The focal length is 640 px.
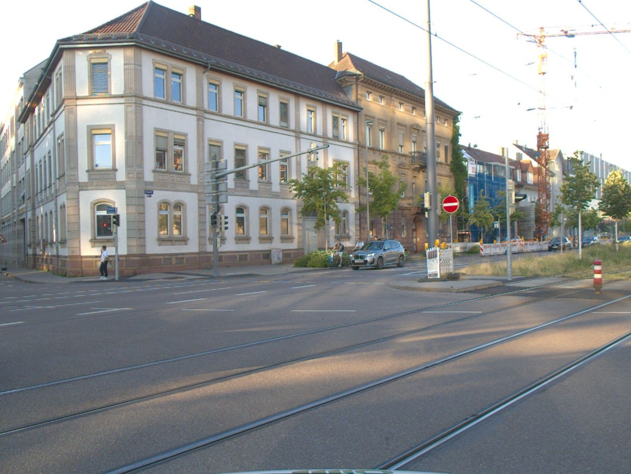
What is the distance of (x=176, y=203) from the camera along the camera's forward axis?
3688cm

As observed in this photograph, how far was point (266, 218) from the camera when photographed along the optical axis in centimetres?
4427

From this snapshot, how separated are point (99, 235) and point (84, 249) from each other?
3.51 feet

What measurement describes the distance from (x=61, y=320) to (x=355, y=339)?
7523 mm

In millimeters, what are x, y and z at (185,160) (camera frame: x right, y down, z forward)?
(-7711, -4318, 37685)

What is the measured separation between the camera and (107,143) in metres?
35.0

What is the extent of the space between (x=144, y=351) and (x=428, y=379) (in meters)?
4.39

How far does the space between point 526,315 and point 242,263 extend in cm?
3080

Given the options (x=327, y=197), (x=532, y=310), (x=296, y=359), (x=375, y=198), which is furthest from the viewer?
(x=375, y=198)

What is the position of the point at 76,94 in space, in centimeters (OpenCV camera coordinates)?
(-1312, -740, 3474)

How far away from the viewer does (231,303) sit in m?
16.6

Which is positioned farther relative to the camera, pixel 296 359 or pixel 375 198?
pixel 375 198

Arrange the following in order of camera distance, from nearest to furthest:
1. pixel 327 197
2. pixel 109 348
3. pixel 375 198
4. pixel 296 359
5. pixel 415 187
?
1. pixel 296 359
2. pixel 109 348
3. pixel 327 197
4. pixel 375 198
5. pixel 415 187

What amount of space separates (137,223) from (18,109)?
3385 cm

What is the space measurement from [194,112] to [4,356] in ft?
99.8

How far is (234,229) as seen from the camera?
4117 cm

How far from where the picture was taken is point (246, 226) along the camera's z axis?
42.5m

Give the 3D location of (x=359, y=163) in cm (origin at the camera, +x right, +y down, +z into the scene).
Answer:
(372, -595, 5421)

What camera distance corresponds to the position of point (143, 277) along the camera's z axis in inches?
1321

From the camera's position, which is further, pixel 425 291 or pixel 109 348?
pixel 425 291

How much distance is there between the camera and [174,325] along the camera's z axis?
1232 centimetres

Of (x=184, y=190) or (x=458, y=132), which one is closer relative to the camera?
(x=184, y=190)

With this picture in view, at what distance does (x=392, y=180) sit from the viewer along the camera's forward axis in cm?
5012
